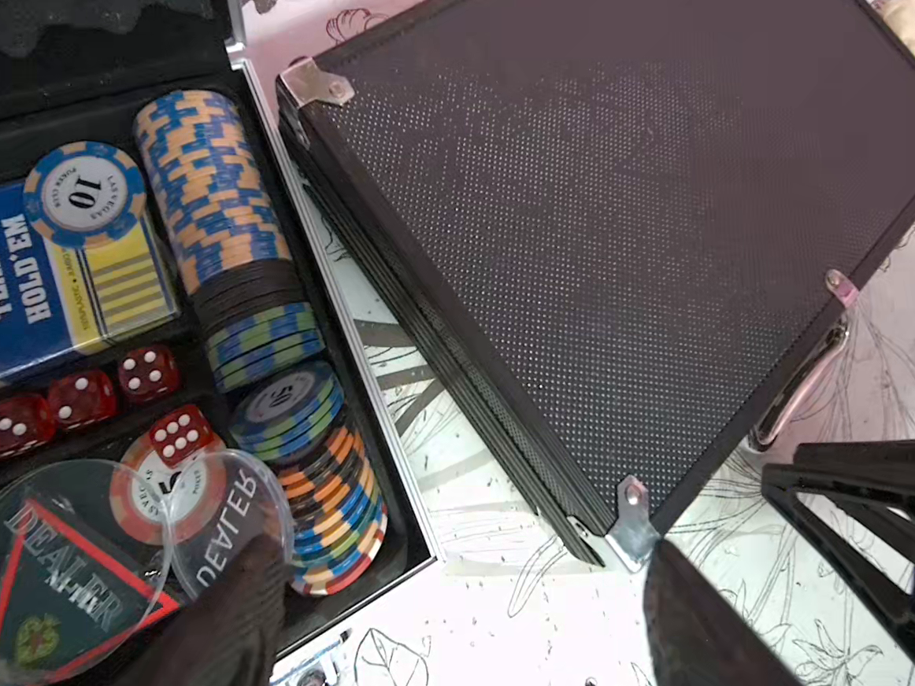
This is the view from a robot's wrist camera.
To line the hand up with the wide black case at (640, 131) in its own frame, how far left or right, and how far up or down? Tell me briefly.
Go 7.4 centimetres to the right and 3.5 centimetres up.
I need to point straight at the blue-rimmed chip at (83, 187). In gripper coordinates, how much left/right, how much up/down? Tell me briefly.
Shift 13.9 centimetres to the left and 2.5 centimetres up.
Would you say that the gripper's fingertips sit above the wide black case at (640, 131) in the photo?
No.
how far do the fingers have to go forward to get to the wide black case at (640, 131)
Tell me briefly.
16.2 centimetres more.
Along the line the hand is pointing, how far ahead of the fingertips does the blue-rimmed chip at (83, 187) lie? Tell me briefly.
I'd say 12.3 centimetres.
